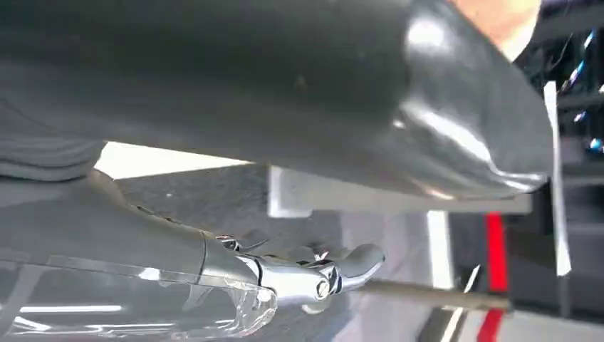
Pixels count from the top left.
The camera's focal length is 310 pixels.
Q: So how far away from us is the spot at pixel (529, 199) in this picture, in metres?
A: 0.87 metres
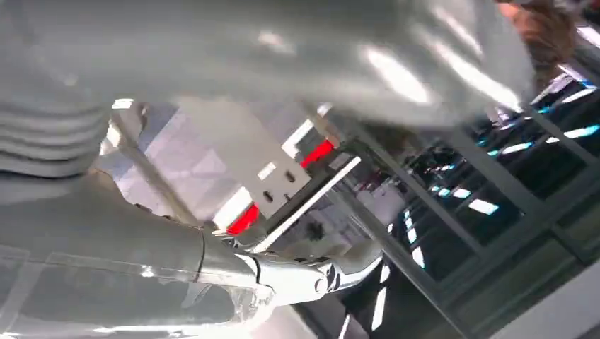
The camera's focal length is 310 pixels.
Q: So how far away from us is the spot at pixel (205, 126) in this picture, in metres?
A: 1.17 metres
